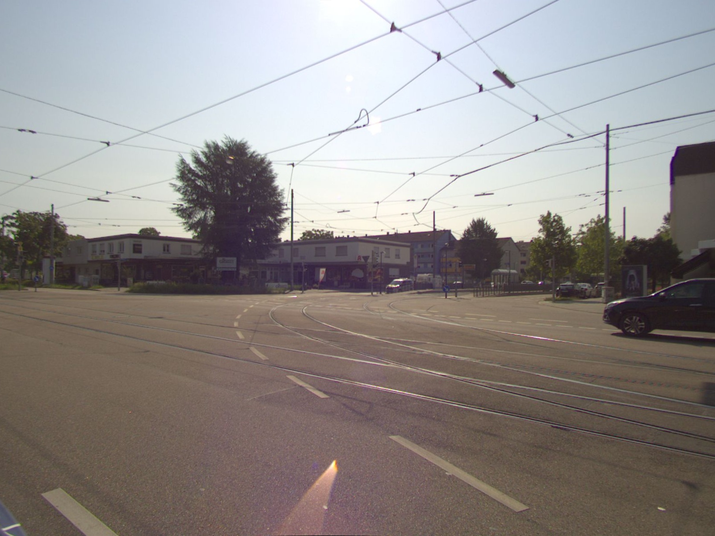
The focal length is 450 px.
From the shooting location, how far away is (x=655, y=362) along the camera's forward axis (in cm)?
892

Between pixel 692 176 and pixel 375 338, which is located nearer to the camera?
pixel 375 338

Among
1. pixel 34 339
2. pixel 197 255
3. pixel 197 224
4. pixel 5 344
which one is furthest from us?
pixel 197 255

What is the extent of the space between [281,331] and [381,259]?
178 feet

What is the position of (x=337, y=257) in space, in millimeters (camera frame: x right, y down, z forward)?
(-2957, -1540, 64190)

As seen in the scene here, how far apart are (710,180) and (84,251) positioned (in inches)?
3013

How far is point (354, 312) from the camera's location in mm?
21097

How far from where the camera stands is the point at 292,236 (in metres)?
51.8

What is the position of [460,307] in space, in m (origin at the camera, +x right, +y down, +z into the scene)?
(6.37, 2.37, 28.19)

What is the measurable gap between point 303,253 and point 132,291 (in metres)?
28.1

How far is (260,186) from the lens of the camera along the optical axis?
5602 centimetres

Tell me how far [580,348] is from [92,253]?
235 feet

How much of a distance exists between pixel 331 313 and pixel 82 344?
11615mm

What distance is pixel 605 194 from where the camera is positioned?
31980 millimetres

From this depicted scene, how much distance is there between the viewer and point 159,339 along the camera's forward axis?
34.7 ft

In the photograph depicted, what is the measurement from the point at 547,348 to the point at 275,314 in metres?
11.8

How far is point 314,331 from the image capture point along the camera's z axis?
1307cm

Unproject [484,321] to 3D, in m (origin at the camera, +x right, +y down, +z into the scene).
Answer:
(4.96, 2.04, 17.91)

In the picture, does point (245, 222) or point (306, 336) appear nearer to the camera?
point (306, 336)

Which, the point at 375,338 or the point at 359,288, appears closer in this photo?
the point at 375,338

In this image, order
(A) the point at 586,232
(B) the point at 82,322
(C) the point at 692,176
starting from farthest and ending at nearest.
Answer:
(A) the point at 586,232, (C) the point at 692,176, (B) the point at 82,322

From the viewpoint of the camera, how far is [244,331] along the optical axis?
12815 millimetres

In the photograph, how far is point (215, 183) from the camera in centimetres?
5360
